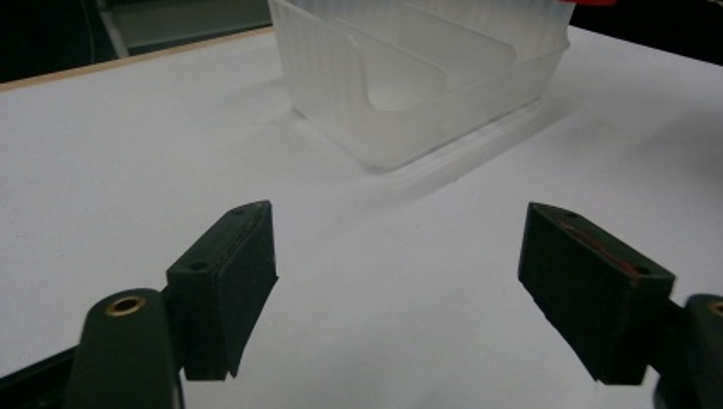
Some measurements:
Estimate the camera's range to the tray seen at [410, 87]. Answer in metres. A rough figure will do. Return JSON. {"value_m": 0.27}
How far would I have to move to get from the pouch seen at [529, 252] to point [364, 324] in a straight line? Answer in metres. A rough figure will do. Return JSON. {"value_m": null}
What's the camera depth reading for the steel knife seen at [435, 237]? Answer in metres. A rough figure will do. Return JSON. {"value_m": null}
